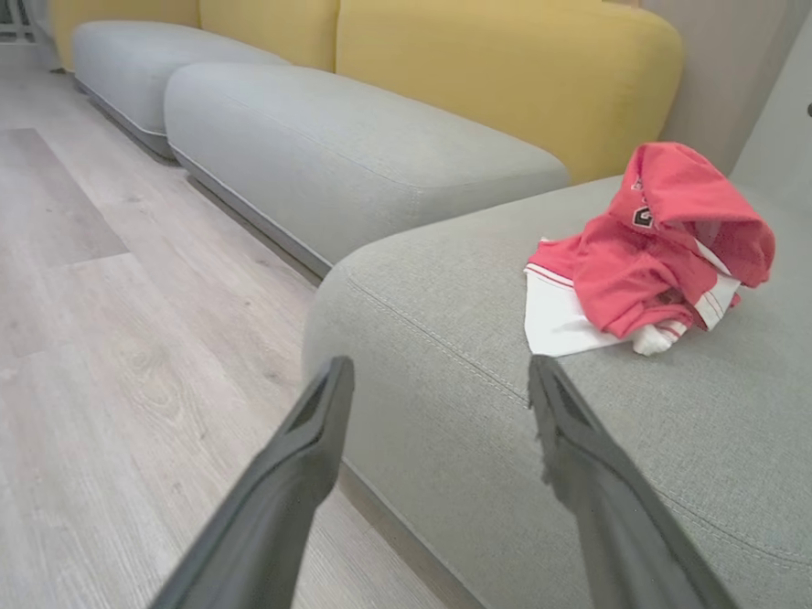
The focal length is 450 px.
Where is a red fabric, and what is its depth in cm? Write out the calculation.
Pixel: (635, 266)
Opposite edges: (592, 321), (731, 186)
Size in pixels = √((731 - 592)² + (321 - 186)²) = 194 px
True size ≈ 16.5 cm
Distance = focal length · true size / size in pixels = 450 · 16.5 / 194 = 38.3 cm
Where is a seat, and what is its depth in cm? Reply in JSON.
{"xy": [737, 414], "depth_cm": 35.7}
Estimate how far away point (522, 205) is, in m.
0.68
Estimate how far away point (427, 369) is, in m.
0.41
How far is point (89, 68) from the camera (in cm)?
174.1
